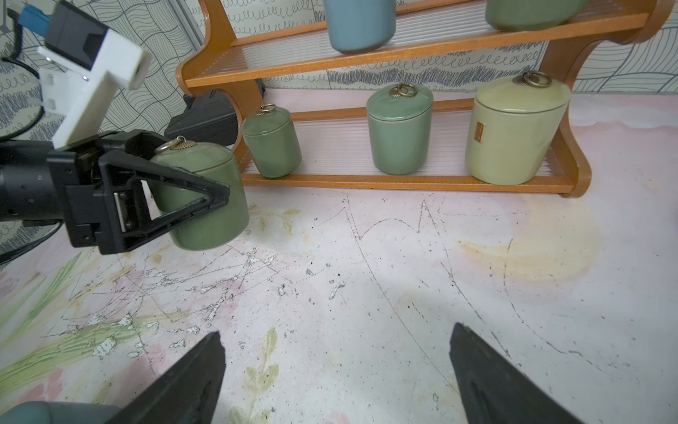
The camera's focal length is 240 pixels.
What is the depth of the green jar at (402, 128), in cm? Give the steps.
Actual size ≈ 7.5 cm
Endpoints: (368, 126), (430, 131)
Size in pixels = √((430 - 368)² + (131 - 126)²) = 62 px
Distance from the camera = focal length × actual size / size in pixels = 240 × 7.5 / 62 = 29.0 cm
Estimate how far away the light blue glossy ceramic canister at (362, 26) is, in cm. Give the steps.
Actual size ≈ 7.1 cm
Endpoints: (327, 26), (395, 26)
Size in pixels = 395 - 327 = 68 px
Distance from the camera = focal length × actual size / size in pixels = 240 × 7.1 / 68 = 25.1 cm
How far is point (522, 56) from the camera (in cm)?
40.7
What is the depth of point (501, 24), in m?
0.21
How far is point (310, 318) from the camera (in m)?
0.26
